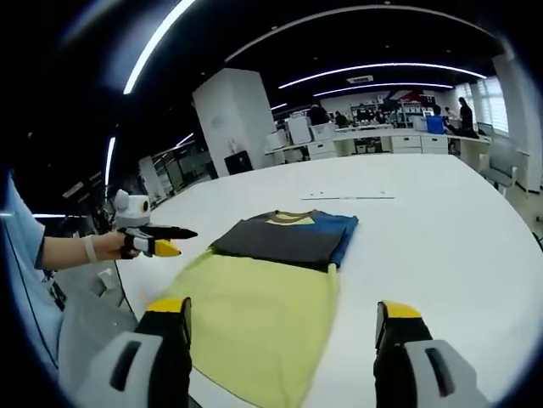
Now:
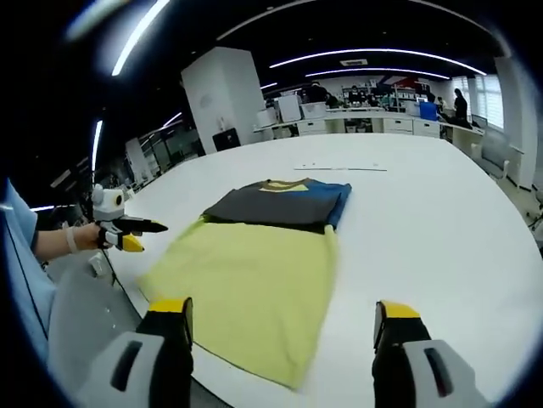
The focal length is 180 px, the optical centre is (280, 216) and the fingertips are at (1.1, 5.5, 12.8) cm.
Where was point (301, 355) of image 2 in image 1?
[295, 392]
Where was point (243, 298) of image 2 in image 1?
[246, 334]
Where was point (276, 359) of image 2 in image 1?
[272, 393]
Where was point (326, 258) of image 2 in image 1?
[327, 298]
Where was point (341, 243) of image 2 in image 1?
[344, 280]
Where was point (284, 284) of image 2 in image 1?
[285, 323]
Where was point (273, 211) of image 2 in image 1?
[279, 246]
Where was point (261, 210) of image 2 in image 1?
[267, 245]
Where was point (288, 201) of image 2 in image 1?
[293, 235]
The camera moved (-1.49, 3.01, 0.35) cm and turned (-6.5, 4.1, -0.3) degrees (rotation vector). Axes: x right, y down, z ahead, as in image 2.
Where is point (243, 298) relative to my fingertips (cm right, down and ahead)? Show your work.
In image 1: (246, 334)
Lens distortion: too large to triangulate
Depth by eye ≈ 21.6 cm
Right of the camera ≈ -4.8 cm
Down from the camera ≈ 10.8 cm
From the fingertips = (right, down, depth) − fingertips = (-4.8, 10.8, 21.6) − (1.1, 5.5, 12.8) = (-5.9, 5.3, 8.8) cm
Would closing now pinch that exact spot? no
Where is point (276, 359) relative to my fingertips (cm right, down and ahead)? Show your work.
In image 1: (272, 393)
Lens distortion: too large to triangulate
Depth by eye ≈ 14.1 cm
Right of the camera ≈ -0.4 cm
Down from the camera ≈ 14.6 cm
From the fingertips = (right, down, depth) − fingertips = (-0.4, 14.6, 14.1) − (1.1, 5.5, 12.8) = (-1.5, 9.1, 1.3) cm
Would closing now pinch that exact spot? no
